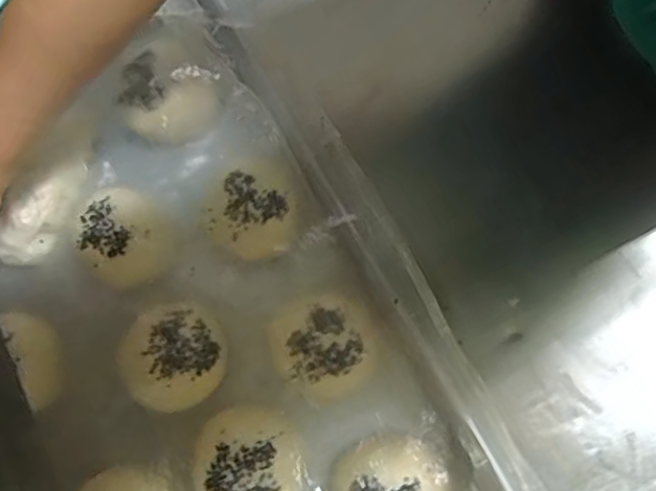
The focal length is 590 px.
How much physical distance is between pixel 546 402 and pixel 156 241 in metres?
0.318

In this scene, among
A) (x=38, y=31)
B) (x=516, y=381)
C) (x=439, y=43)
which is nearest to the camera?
(x=38, y=31)

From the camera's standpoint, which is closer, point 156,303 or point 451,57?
point 156,303

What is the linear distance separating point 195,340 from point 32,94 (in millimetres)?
192

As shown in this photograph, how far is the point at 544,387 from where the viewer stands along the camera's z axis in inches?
17.86

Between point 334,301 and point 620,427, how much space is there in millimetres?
236

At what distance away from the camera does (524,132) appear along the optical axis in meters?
0.593

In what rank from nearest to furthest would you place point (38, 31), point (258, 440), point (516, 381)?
point (38, 31)
point (258, 440)
point (516, 381)

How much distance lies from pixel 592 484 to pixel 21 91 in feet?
1.530

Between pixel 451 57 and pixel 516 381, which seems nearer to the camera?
pixel 516 381

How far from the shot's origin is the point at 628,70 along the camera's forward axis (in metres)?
0.563

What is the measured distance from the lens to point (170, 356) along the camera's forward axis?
0.419 metres

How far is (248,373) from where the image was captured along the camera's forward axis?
0.443 metres

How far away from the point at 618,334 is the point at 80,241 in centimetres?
41.3

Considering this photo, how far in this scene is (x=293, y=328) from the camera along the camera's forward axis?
428mm

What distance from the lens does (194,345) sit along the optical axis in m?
0.425

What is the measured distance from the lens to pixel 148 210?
446 mm

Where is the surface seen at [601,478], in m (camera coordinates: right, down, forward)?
(0.201, 0.172, 0.439)

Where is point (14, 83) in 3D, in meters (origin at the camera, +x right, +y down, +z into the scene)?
(-0.180, -0.093, 0.338)

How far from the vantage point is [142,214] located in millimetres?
443

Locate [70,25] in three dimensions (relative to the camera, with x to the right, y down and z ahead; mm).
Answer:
(-140, -120, 322)

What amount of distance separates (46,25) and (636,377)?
1.522ft

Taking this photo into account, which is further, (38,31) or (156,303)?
(156,303)
